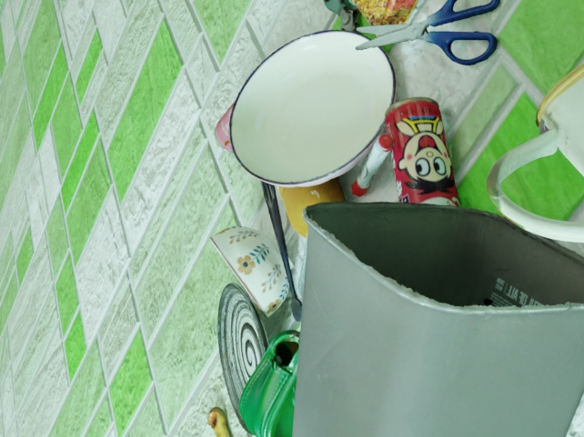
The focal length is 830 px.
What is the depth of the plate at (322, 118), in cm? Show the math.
Opposite edges: (233, 102), (393, 102)
Physical size across the line of sight ≈ 16.9 cm
Apparent size = 393 - 233 = 160 px
Distance from the camera = focal length × physical size / apparent size = 830 × 16.9 / 160 = 87.7 cm
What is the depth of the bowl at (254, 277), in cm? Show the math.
Opposite edges: (233, 226), (284, 303)
Physical size across the line of sight ≈ 10.6 cm
Apparent size = √((284 - 233)² + (303 - 226)²) = 92 px
Distance from the camera = focal length × physical size / apparent size = 830 × 10.6 / 92 = 95.6 cm
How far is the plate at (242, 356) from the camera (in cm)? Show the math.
Opposite edges: (242, 289), (242, 426)
Physical size across the line of sight ≈ 16.1 cm
Apparent size = 426 - 289 = 137 px
Distance from the camera = focal length × physical size / apparent size = 830 × 16.1 / 137 = 97.5 cm
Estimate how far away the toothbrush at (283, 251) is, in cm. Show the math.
Opposite edges: (267, 183), (298, 320)
Physical size across the line of sight ≈ 15.7 cm
Apparent size = √((298 - 267)² + (320 - 183)²) = 140 px
Distance from the camera = focal length × physical size / apparent size = 830 × 15.7 / 140 = 93.1 cm
